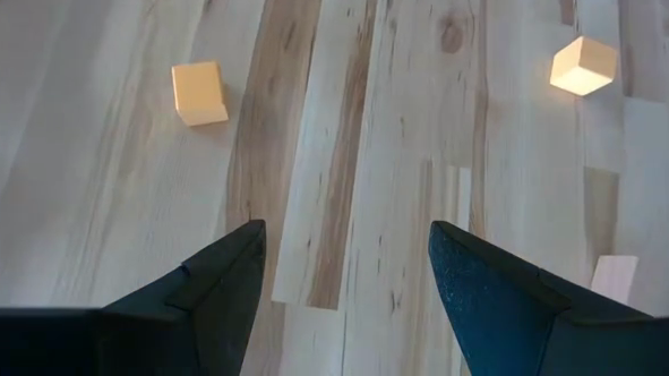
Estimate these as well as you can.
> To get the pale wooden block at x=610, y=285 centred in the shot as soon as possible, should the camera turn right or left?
right
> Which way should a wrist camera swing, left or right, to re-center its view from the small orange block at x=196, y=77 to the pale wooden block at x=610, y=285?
right
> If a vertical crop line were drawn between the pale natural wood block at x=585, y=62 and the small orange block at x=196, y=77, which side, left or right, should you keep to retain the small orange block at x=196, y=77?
left
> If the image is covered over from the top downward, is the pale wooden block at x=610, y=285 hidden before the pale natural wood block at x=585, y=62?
no
